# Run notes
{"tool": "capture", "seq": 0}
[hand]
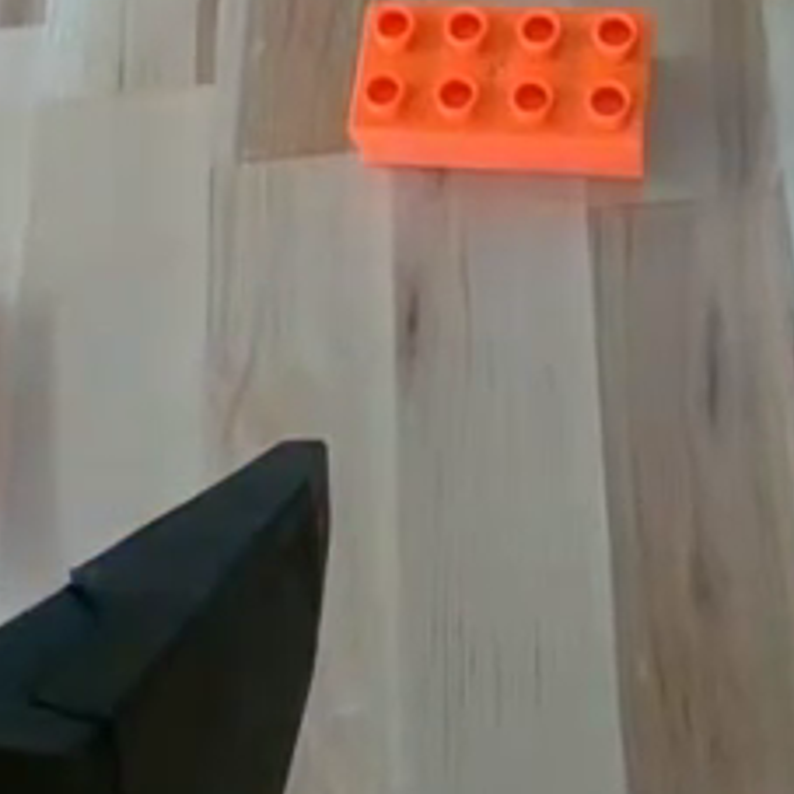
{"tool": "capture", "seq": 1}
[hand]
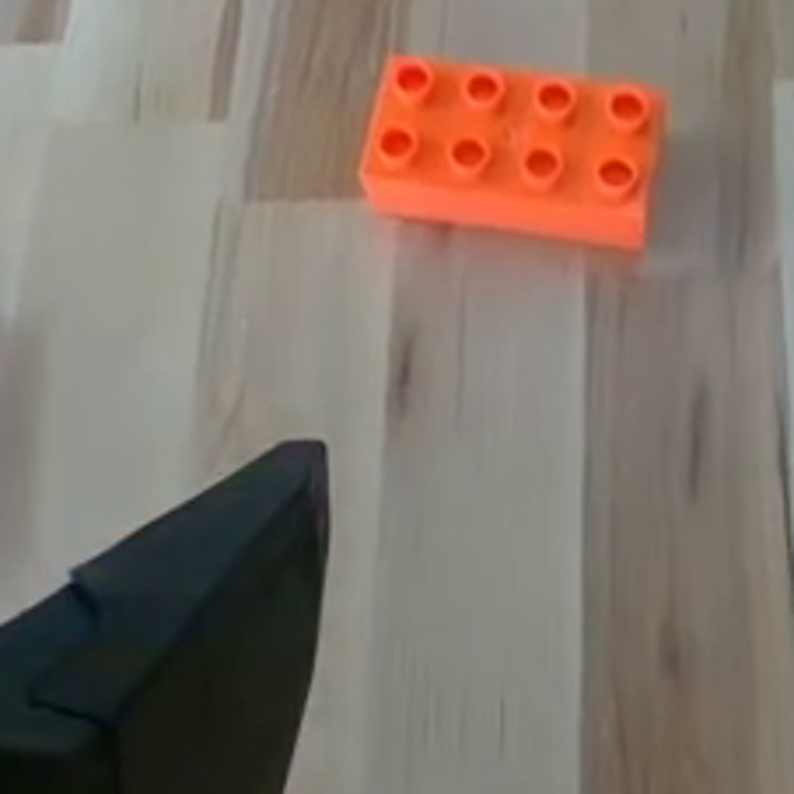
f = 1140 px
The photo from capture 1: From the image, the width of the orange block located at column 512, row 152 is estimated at 3.5 cm.
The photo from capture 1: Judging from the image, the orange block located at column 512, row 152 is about 6.3 cm long.
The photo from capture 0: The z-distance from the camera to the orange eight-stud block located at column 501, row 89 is 24.3 cm.
